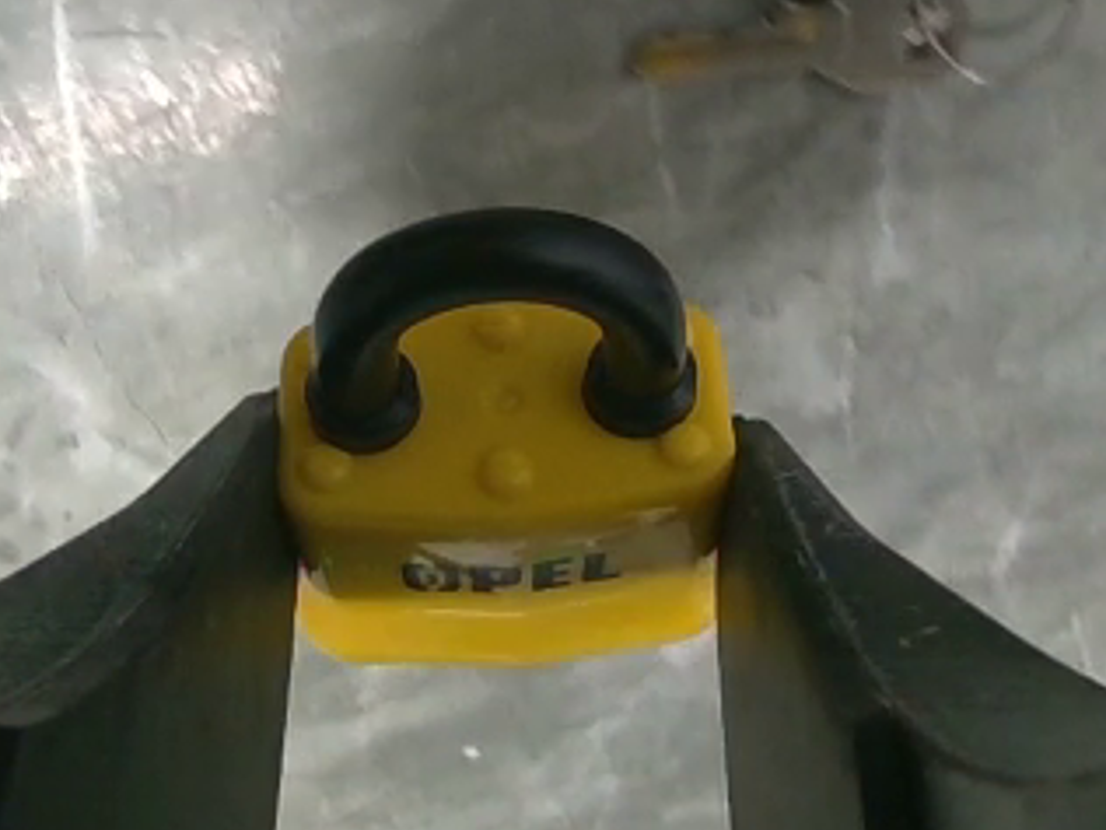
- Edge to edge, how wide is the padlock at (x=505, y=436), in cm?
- 4.3 cm
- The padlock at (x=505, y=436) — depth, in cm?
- 12.7 cm
